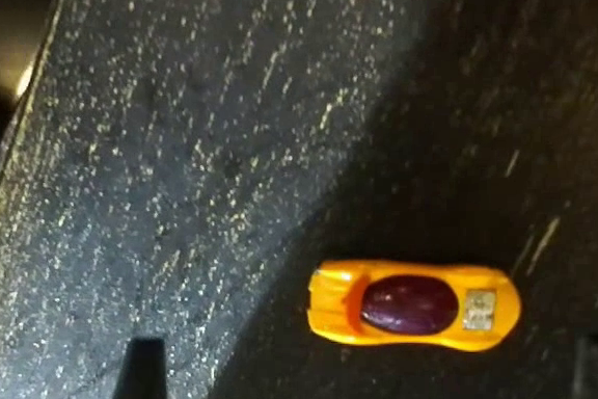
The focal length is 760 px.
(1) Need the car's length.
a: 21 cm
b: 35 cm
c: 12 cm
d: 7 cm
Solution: d: 7 cm
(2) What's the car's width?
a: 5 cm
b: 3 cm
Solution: b: 3 cm
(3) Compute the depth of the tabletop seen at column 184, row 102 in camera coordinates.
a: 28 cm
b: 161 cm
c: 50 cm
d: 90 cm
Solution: a: 28 cm
